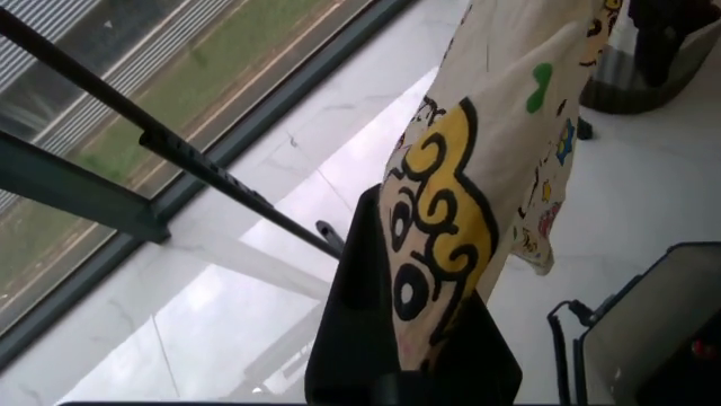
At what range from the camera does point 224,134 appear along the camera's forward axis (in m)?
1.439

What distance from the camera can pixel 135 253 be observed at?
1406mm

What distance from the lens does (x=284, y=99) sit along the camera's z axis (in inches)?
56.06

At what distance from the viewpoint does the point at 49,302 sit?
1370mm
